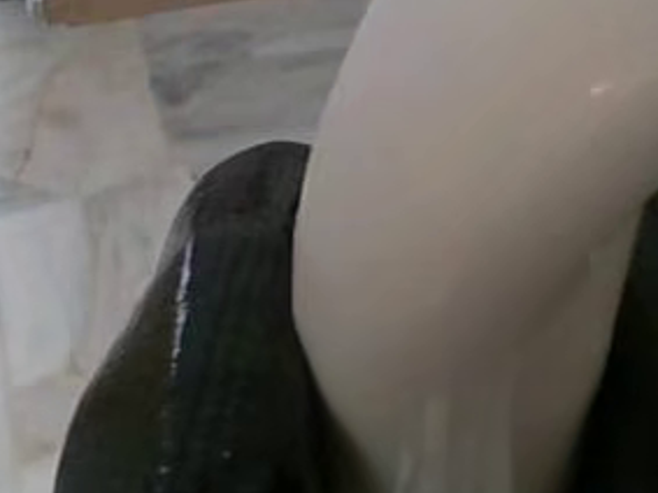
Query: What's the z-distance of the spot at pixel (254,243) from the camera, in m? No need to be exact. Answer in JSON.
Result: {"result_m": 0.07}
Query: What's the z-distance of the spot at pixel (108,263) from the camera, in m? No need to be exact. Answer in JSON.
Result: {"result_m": 1.24}
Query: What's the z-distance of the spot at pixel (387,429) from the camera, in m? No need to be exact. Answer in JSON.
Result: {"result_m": 0.06}
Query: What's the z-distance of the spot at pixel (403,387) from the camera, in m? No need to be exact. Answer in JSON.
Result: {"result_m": 0.06}
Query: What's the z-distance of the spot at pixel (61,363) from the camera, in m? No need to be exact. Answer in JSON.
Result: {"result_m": 1.12}
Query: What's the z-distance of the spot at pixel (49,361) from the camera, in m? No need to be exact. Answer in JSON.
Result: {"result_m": 1.12}
